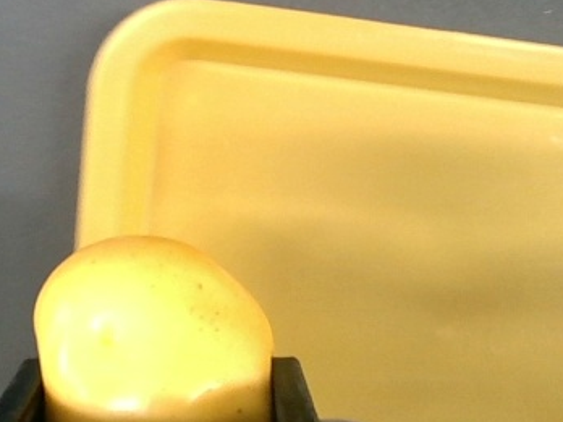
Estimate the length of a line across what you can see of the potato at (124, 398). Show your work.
True size ≈ 5.0 cm
Edge pixels: (45, 400), (270, 396)
Size in the image = √((270 − 45)² + (400 − 396)²) = 225 px
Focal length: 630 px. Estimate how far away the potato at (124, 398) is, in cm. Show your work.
Depth = focal length × true size / size in the image = 630 × 5.0 / 225 = 14.0 cm
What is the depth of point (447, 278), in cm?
27.5
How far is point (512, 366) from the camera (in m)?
0.285
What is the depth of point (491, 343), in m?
0.282
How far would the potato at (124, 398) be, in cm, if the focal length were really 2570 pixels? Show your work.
Depth = focal length × true size / size in the image = 2570 × 5.0 / 225 = 57.1 cm
